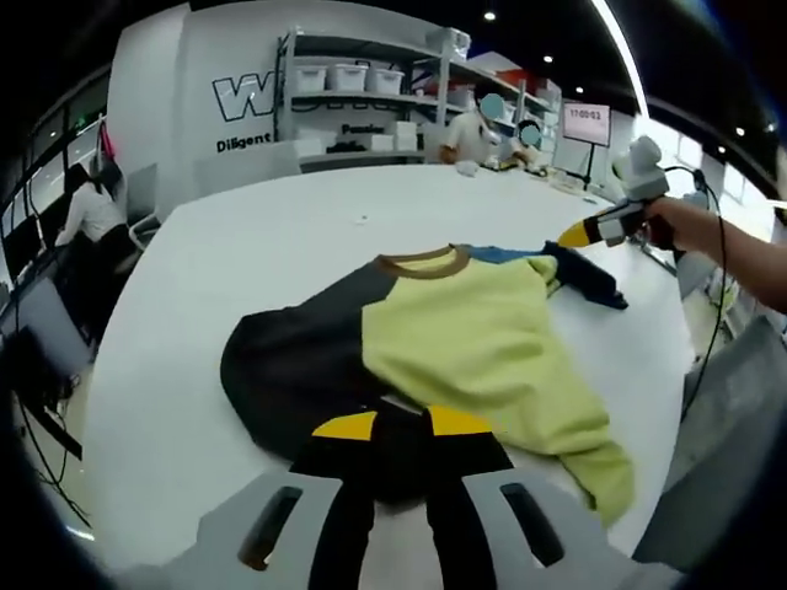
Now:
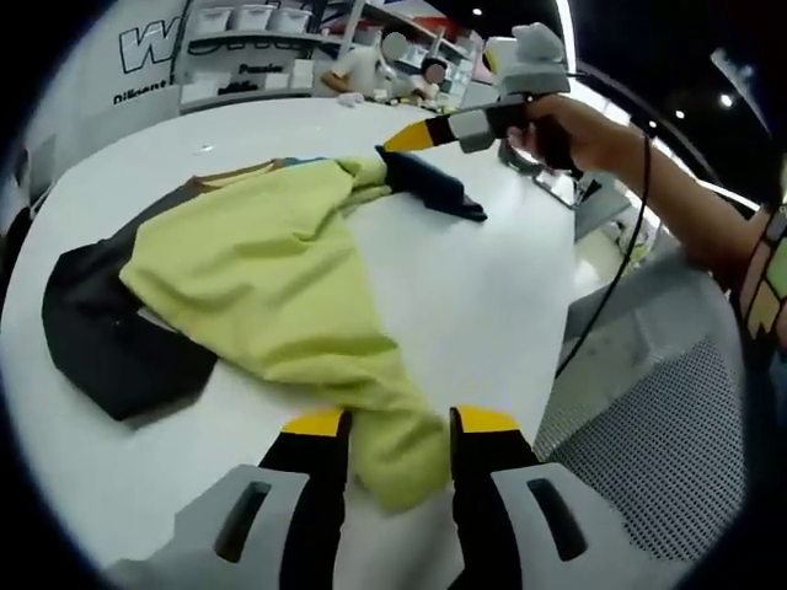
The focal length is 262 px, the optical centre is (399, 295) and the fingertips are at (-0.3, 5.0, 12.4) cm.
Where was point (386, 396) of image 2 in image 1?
[611, 453]
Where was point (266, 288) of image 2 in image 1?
[528, 385]
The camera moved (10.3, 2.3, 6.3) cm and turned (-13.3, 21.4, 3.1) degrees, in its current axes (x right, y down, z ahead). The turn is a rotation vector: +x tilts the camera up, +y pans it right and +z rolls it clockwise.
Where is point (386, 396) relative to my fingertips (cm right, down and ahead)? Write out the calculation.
Same point in image 1: (611, 453)
Lens distortion: too large to triangulate
Depth by eye: about 11.9 cm
Right of the camera: about -0.6 cm
Down from the camera: about 4.9 cm
From the fingertips = (right, down, depth) - fingertips = (-0.6, 4.9, 11.9) - (-0.3, 5.0, 12.4) = (-0.3, -0.1, -0.5) cm
Would the fingertips close on that exact spot? yes
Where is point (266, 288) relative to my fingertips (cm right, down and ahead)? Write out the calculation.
Same point in image 1: (528, 385)
Lens distortion: too large to triangulate
Depth by eye: about 13.3 cm
Right of the camera: about -7.5 cm
Down from the camera: about -0.4 cm
From the fingertips = (right, down, depth) - fingertips = (-7.5, -0.4, 13.3) - (-0.3, 5.0, 12.4) = (-7.2, -5.4, 0.9) cm
Would the fingertips close on that exact spot? no
